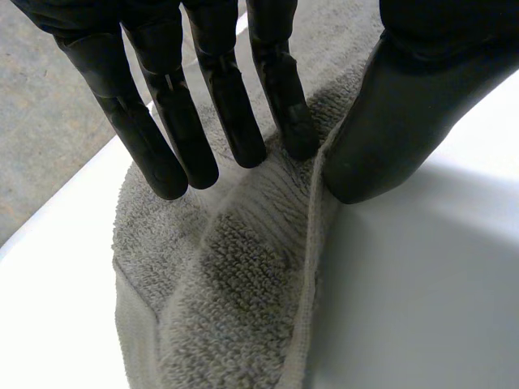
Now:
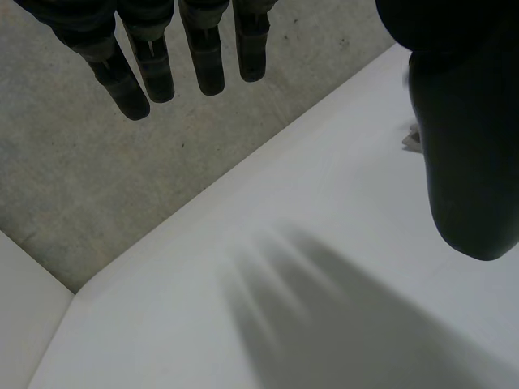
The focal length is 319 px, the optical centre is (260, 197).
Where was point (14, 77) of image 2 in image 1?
out of view
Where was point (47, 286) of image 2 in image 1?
out of view
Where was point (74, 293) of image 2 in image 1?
out of view
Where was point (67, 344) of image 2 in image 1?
out of view
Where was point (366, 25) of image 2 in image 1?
out of view
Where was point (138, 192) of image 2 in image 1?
[44, 138]
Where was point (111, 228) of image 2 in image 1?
[20, 181]
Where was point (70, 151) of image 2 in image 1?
out of view
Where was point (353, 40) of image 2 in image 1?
out of view
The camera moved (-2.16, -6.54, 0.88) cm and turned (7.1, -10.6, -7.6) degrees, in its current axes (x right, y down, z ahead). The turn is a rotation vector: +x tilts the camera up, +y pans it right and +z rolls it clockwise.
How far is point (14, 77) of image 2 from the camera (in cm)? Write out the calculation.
Match in image 1: out of view, so can't triangulate
Depth by eye ≈ 54.2 cm
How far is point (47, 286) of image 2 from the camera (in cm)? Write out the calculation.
Match in image 1: out of view, so can't triangulate
Depth by eye ≈ 57.5 cm
